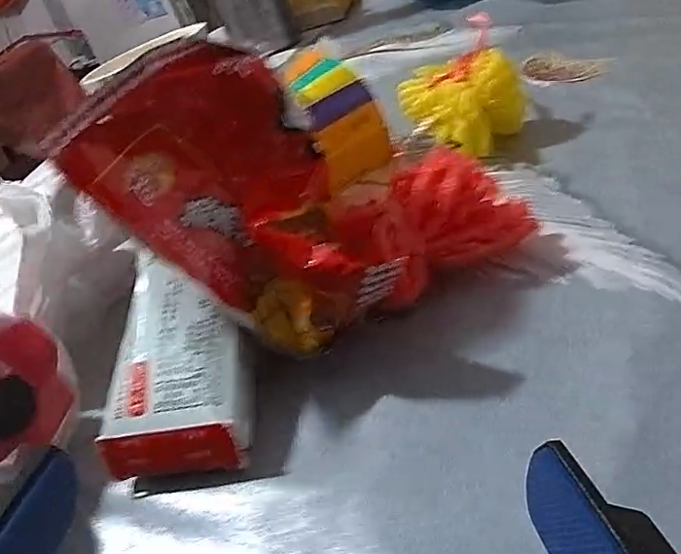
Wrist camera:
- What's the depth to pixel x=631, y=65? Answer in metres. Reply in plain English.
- Pixel x=631, y=65 is at a depth of 0.266 m.
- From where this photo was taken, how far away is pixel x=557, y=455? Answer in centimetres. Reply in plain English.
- The depth of pixel x=557, y=455 is 9.7 cm.
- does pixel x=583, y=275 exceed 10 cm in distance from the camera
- yep
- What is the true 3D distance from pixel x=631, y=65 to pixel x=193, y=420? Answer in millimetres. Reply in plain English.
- A string stretched from pixel x=631, y=65 to pixel x=193, y=420 would measure 264 mm.
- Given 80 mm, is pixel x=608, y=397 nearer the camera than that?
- nope
